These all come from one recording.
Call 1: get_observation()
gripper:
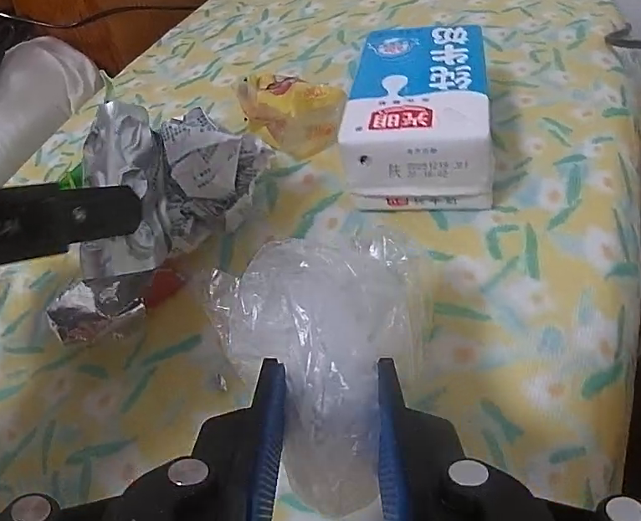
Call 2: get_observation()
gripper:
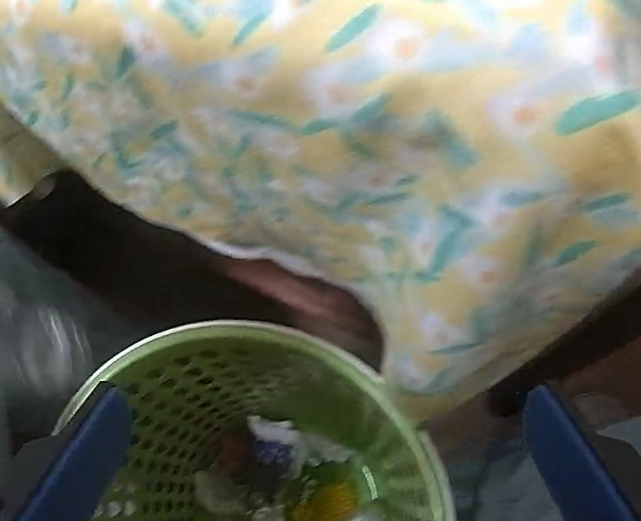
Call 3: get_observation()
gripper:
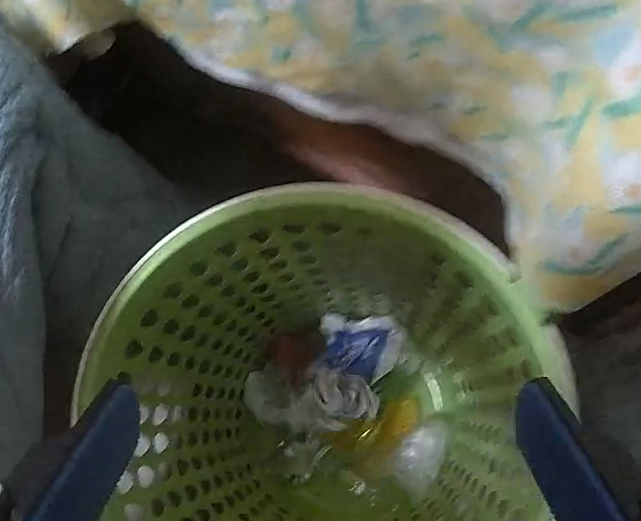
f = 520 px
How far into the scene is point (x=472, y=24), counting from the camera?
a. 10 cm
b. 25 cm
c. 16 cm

c. 16 cm

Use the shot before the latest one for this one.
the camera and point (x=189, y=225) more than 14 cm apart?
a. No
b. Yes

b. Yes

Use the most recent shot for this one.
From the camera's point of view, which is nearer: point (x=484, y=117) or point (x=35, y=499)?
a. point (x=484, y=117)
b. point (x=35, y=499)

b. point (x=35, y=499)

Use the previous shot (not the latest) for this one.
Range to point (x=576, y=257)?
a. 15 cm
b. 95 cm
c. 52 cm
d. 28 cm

a. 15 cm

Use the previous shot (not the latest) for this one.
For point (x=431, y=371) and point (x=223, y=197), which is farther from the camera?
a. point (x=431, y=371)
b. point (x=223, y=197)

b. point (x=223, y=197)

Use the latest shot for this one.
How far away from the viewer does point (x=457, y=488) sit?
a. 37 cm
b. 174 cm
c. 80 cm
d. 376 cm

a. 37 cm

